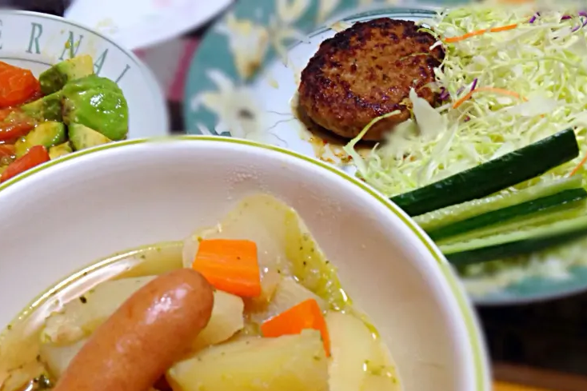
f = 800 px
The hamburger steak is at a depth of 40cm.
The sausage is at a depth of 24cm.
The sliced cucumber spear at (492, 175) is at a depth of 35cm.
